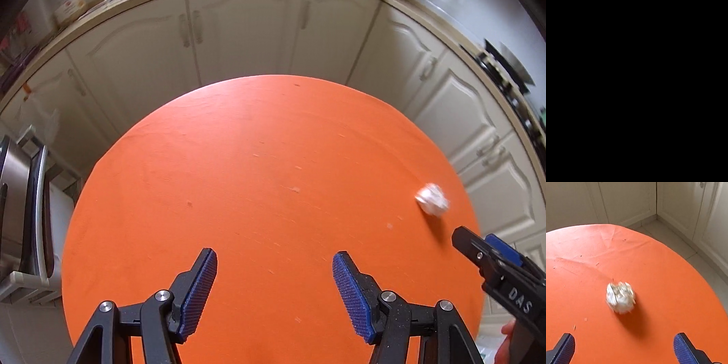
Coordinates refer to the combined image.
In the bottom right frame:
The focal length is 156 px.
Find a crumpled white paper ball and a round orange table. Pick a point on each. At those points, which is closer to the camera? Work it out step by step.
Crumpled white paper ball: pixel (621, 298), depth ≈ 17.3 cm
Round orange table: pixel (576, 329), depth ≈ 19.4 cm
Depths: 17.3 < 19.4
Closer to the camera: crumpled white paper ball
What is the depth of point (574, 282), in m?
0.23
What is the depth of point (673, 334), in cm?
17.5
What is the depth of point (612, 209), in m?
0.94
